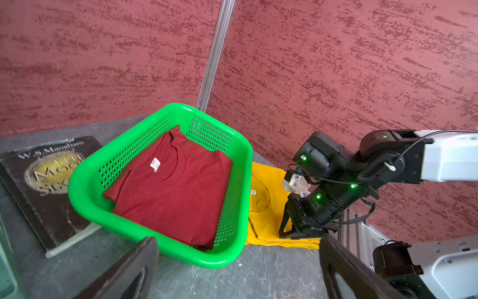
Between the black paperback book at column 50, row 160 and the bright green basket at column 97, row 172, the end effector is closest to the bright green basket.
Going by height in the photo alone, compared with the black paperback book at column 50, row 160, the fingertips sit lower.
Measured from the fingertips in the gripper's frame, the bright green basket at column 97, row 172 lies 212 mm left, 57 mm down and 148 mm forward.
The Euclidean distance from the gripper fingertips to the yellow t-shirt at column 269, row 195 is 422 mm.
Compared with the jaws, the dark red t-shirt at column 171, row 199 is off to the left.
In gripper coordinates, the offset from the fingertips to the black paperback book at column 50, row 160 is 367 mm left, 81 mm down and 221 mm forward.
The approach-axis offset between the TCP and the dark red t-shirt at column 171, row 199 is 203 mm.
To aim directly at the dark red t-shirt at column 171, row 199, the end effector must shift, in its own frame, down.
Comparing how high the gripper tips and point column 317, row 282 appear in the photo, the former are higher.
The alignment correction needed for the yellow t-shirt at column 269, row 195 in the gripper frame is 96 mm right and 255 mm down.
